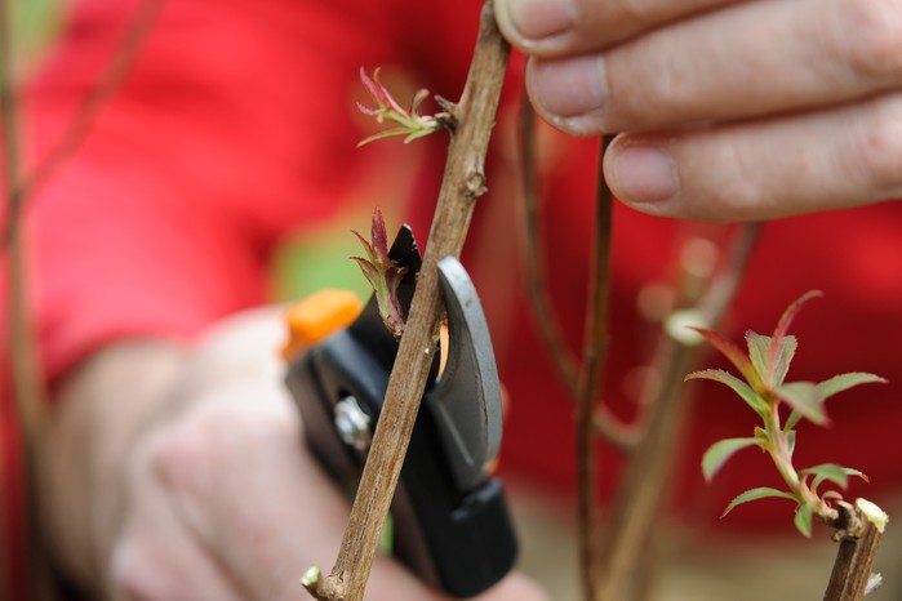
(1) Give me the longest visible dimension of the shear pivot bolt. Report lengths in mm. No need to be exact. Answer in JSON.
Solution: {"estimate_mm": 13}
(2) the leaf cluster at (x=768, y=409) or the pruning shears nearer to camera
Answer in JSON.
Solution: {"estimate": "leaf cluster"}
(3) Find which of the shear pivot bolt and the metal blade at (x=467, y=383) lies farther from the camera. Answer in JSON.
Solution: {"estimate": "shear pivot bolt"}
(4) What would you say the width of the leaf cluster at (x=768, y=409) is? Report lengths in mm. No need to be exact. Answer in JSON.
Solution: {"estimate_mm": 37}
(5) Can you estimate how wide the metal blade at (x=467, y=383) actually is? Report lengths in mm. No need to be exact. Answer in JSON.
Solution: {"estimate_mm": 14}
(6) Any idea how far the leaf cluster at (x=768, y=409) is from the shear pivot bolt at (x=352, y=423)? Report lengths in mm. No need to be exact. Answer in JSON.
Solution: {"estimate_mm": 106}
